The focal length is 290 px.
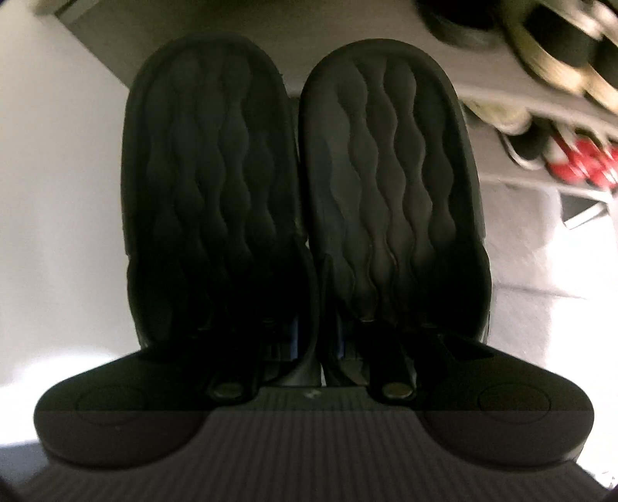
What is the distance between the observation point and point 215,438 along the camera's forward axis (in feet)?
0.139

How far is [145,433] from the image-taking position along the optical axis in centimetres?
4.0
